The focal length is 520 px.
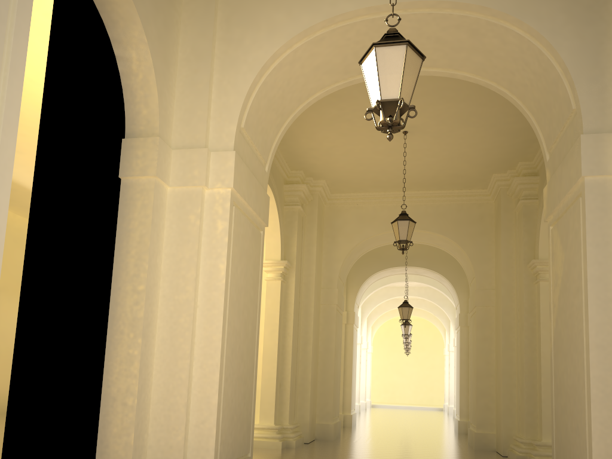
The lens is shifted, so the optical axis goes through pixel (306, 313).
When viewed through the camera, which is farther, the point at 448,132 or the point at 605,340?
the point at 448,132

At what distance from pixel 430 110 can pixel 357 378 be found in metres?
18.8

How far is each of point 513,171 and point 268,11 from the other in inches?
321

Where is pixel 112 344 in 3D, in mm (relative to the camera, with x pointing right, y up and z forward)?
(-1981, -323, 5364)

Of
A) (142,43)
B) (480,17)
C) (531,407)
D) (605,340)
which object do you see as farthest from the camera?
(531,407)

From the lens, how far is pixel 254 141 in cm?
647

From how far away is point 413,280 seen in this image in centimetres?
2343

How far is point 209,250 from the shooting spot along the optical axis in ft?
18.8

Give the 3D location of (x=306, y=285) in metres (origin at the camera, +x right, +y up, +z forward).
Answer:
(0.02, 0.70, 13.25)

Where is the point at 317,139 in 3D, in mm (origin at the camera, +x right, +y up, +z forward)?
(235, 3683, 11114)

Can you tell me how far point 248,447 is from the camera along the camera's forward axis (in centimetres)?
656

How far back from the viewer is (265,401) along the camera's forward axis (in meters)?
11.9

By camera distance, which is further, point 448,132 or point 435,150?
point 435,150

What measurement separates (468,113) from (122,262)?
24.0 feet

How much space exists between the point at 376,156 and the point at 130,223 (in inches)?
300

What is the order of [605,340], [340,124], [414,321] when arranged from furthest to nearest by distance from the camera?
[414,321] > [340,124] > [605,340]

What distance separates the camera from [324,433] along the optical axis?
44.6 feet

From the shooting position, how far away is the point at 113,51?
5.44 meters

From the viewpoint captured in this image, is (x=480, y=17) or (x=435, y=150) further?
(x=435, y=150)

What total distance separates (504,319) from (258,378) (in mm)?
5908

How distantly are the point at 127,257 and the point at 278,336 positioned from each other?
678 centimetres

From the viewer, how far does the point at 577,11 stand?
531cm

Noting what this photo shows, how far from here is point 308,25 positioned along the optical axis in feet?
19.3
